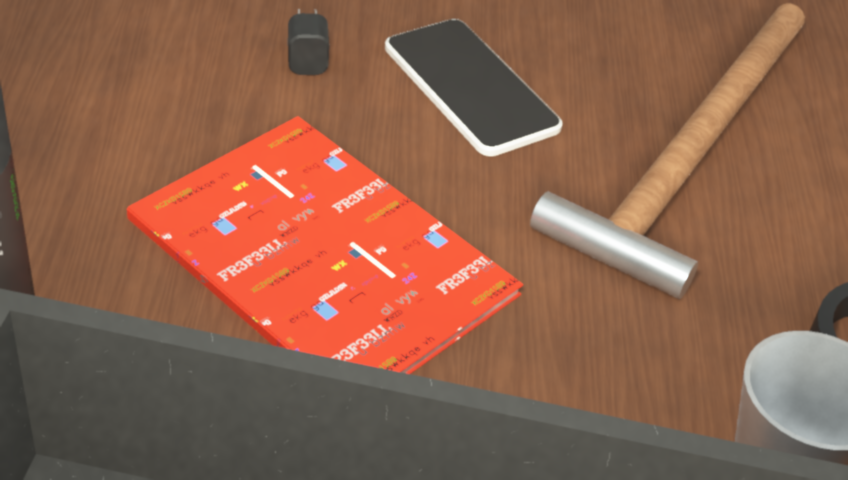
depth reading for the phone at pixel (473, 87) (inches) = 40.0
estimated depth of the hammer at pixel (667, 174) (inches) = 36.9
the plug at pixel (308, 44) observed depth (inches) = 39.4
the surface at (709, 439) observed depth (inches) = 25.7
